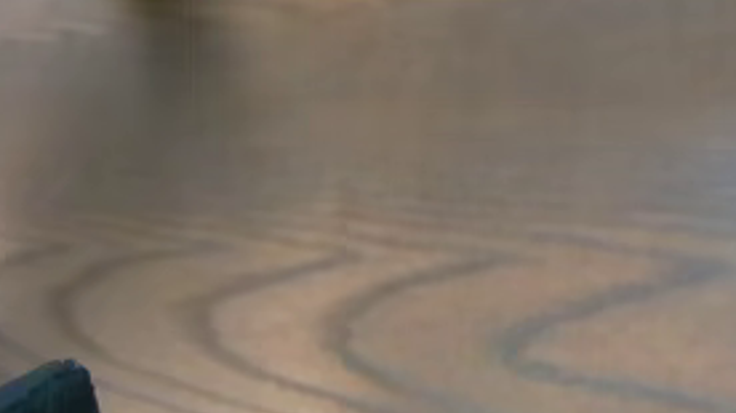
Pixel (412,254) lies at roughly 46.5 cm from the camera.
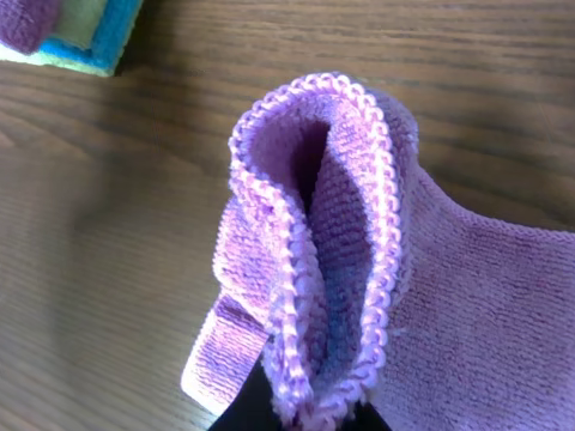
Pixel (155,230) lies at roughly 22.6 cm from the camera.
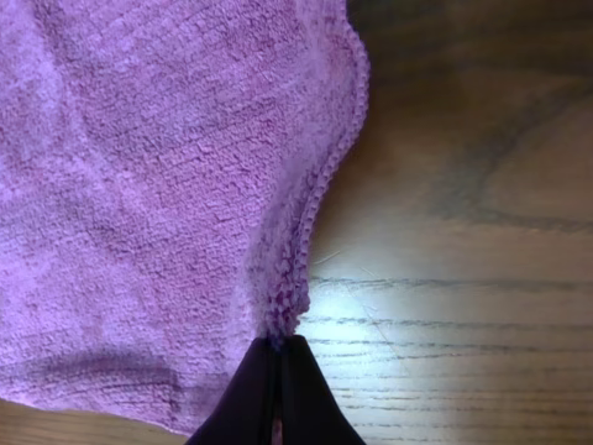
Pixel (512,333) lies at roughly 15.6 cm from the camera.
